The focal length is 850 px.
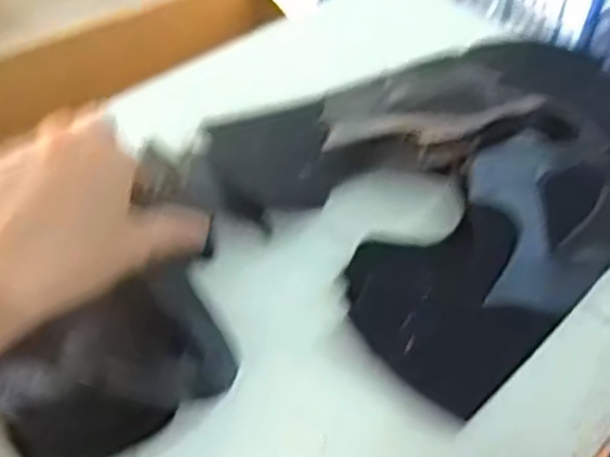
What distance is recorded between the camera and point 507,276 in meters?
0.489

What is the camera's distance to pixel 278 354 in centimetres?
46.0

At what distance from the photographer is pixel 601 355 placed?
18.44 inches

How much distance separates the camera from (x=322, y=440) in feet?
1.390

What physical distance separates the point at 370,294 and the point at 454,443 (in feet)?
0.306

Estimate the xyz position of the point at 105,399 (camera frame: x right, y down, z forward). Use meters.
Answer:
(-0.090, 0.077, 0.388)

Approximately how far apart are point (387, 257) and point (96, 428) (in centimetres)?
18.9

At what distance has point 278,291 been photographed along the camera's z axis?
49.3 cm

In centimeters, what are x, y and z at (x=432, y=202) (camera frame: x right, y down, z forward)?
(8.1, -1.7, 53.8)

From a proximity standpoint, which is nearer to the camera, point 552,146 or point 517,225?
point 517,225

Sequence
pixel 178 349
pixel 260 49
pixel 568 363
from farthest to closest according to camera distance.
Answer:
pixel 260 49, pixel 568 363, pixel 178 349

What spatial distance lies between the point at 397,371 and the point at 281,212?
13.3cm

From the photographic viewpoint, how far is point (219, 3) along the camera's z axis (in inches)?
45.68

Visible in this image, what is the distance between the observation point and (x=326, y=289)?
495 mm

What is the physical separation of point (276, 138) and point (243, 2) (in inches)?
25.68

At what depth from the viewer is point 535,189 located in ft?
1.709

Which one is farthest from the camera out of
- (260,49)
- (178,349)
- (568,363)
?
(260,49)

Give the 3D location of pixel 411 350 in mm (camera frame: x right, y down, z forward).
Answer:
(57, 66, 454)

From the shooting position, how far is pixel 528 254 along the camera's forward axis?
49.5 cm

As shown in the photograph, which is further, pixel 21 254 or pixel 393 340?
pixel 393 340

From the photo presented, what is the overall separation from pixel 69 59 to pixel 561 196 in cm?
75.3

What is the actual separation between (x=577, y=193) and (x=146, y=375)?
290mm

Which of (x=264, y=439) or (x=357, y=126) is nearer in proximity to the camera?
(x=264, y=439)
